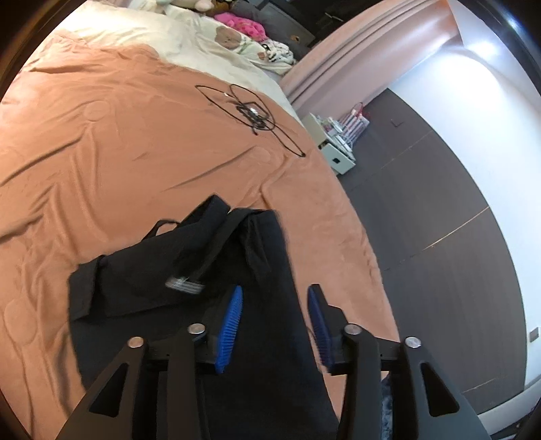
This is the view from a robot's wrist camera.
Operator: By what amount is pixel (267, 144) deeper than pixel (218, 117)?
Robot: Looks like 84mm.
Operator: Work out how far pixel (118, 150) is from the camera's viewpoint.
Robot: Its depth is about 241mm.
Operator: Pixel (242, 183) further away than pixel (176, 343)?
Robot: Yes.
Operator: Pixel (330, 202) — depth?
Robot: Maybe 599mm.
